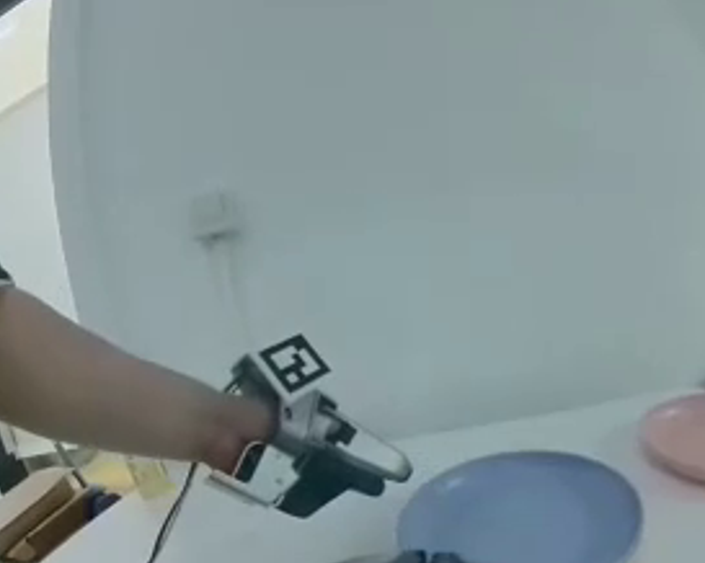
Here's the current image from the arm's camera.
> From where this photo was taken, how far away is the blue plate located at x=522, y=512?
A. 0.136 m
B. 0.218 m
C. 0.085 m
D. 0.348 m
D. 0.348 m
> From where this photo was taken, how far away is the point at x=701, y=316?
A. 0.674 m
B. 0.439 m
A. 0.674 m
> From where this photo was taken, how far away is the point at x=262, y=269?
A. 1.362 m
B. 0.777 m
B. 0.777 m
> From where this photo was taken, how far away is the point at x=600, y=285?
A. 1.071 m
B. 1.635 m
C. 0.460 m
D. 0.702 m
D. 0.702 m
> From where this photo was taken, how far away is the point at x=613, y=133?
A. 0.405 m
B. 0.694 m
B. 0.694 m
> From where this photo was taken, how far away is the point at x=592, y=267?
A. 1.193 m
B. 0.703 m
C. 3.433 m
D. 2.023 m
B. 0.703 m
